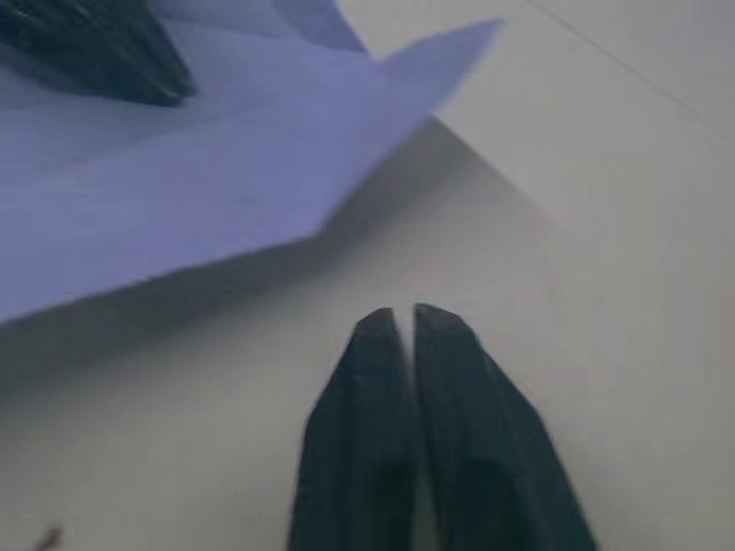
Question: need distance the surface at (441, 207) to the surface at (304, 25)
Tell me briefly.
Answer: Just about 8.3 cm.

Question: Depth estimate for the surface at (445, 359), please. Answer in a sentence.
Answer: It's roughly 7.2 cm from the lens.

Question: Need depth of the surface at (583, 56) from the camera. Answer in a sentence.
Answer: The depth is 19.0 cm.

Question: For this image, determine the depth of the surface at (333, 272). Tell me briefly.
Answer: Roughly 10.9 cm.

